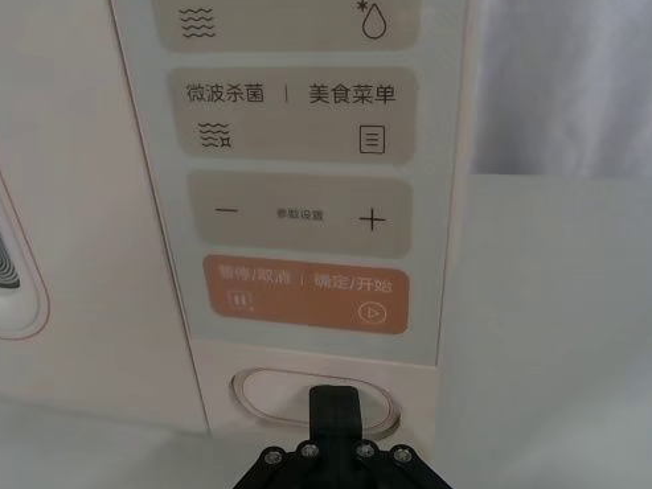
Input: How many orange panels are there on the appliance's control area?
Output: One
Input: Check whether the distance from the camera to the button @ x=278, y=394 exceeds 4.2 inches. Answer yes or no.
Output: Yes.
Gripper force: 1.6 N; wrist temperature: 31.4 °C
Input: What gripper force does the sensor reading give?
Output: 1.6 N
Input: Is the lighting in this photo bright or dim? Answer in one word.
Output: Dim
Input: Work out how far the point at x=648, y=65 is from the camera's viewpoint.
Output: Approximately 16.2 inches.
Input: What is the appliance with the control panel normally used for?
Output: Heating or cooking food
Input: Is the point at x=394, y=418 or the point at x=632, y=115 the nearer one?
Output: The point at x=394, y=418.
